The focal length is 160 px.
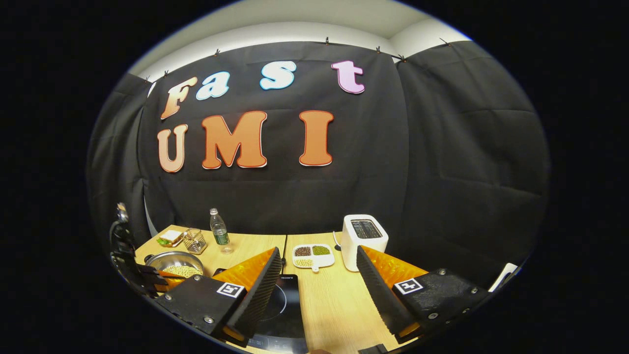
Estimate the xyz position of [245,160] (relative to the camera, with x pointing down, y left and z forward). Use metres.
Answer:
(-0.109, 0.323, 0.680)

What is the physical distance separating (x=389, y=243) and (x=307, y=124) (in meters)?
0.945

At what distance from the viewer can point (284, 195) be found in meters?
0.735

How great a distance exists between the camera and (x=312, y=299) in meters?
0.308

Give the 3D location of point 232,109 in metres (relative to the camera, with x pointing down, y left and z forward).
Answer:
(-0.398, 0.406, 0.623)

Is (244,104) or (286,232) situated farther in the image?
(286,232)

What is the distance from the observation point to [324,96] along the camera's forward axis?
67.3cm

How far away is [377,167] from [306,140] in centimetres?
39.0

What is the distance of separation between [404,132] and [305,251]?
2.802 feet

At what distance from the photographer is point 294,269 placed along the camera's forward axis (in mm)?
447

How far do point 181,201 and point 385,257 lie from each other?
98.6 cm

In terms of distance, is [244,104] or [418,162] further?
[418,162]

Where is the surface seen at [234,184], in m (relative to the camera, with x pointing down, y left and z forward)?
(0.022, 0.392, 0.691)

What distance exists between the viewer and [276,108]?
0.656 meters

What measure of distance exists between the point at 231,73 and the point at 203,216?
36.13 inches

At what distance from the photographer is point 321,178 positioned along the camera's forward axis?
74.4 centimetres

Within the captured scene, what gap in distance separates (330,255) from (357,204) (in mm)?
369

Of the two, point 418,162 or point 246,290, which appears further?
point 418,162

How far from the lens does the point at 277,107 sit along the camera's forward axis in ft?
2.150

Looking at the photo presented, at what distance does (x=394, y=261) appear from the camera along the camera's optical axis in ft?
0.331

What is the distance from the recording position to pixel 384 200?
0.813 metres
